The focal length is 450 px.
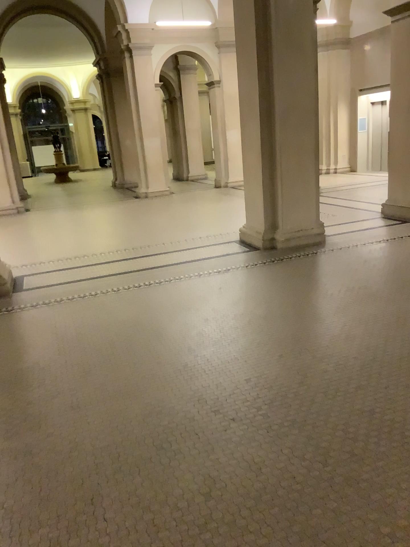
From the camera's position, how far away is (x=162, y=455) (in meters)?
2.34

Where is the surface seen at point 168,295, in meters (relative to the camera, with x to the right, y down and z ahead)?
(-0.37, 0.28, 4.70)

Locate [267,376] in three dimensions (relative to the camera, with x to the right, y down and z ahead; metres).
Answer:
(0.42, 0.72, 3.02)

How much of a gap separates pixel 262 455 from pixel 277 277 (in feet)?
9.28

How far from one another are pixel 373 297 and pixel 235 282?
1.43 metres

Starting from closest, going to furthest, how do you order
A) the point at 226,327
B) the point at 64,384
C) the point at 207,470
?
the point at 207,470 → the point at 64,384 → the point at 226,327

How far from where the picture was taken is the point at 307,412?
2596 mm

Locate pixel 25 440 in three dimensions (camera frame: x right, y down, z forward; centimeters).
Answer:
(-101, 97, 256)

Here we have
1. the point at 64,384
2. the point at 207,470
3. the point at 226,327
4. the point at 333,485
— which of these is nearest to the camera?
the point at 333,485

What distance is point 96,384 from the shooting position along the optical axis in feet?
10.2

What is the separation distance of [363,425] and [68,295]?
3407 mm

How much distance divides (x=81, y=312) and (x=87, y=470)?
2.36 meters

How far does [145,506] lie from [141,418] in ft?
2.25

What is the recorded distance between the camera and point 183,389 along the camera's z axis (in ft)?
9.71

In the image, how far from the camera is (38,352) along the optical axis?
12.1 ft

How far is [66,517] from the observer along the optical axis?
2.00 metres

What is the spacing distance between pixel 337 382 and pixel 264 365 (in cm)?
51

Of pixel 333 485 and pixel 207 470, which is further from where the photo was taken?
pixel 207 470

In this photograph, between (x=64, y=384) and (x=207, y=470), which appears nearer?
(x=207, y=470)

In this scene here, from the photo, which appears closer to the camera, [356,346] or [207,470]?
[207,470]

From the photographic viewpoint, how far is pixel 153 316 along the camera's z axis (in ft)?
13.8

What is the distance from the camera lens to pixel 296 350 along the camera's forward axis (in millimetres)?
3328

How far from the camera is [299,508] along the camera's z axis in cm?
194
